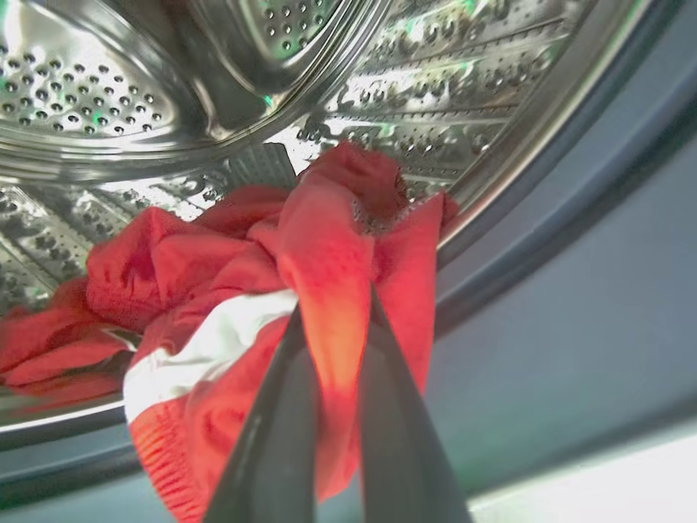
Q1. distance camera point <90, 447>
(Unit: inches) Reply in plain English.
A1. 5.8 inches from the camera.

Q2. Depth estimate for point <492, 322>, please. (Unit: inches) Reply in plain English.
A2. That's 5.4 inches.

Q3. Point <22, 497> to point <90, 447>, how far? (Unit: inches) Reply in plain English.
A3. Around 1.0 inches.

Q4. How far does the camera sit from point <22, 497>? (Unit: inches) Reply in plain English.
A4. Approximately 5.1 inches.

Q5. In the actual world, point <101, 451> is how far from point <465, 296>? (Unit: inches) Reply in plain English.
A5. Just about 6.5 inches.

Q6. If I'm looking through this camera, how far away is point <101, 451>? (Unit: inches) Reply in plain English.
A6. Around 5.8 inches.

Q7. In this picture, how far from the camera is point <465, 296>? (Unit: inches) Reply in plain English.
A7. The depth is 5.8 inches.

